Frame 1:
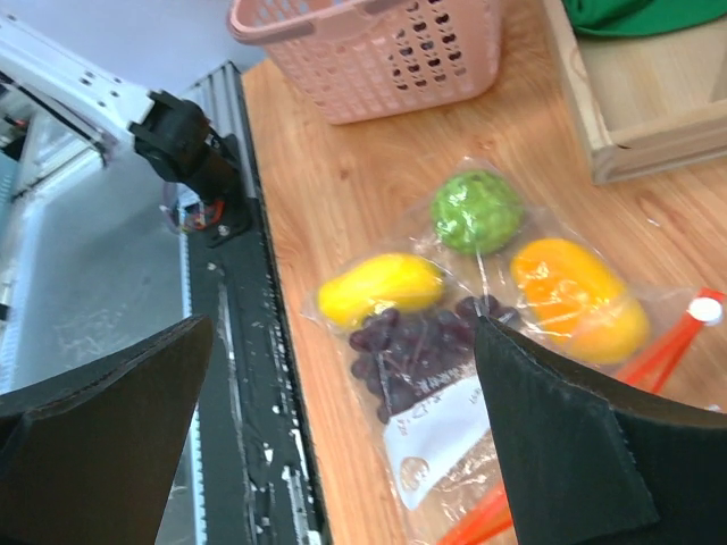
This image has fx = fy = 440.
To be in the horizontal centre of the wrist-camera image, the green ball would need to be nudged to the left.
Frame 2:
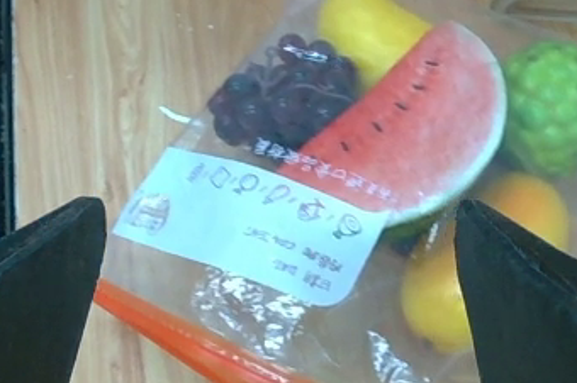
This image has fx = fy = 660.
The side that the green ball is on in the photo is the right.
